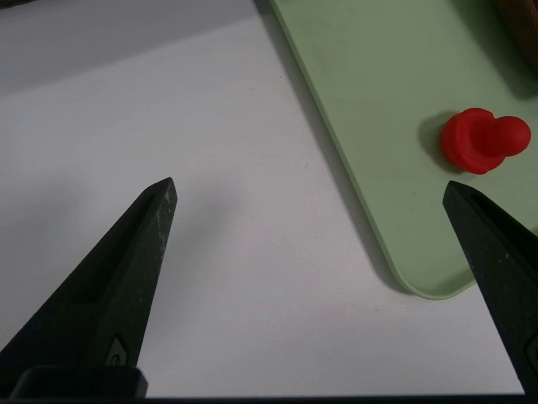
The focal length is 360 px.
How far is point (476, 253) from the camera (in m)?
0.102
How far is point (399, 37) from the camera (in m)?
0.265
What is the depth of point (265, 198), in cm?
23.2
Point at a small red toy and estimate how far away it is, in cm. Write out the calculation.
Location: (483, 139)
Opposite edges: (477, 173), (492, 113)
Span in the image = sqrt((492 - 477)^2 + (173 - 113)^2) = 62 px
Physical span ≈ 4.2 cm
Depth = focal length * physical span / span in the image = 360 * 4.2 / 62 = 24.4 cm
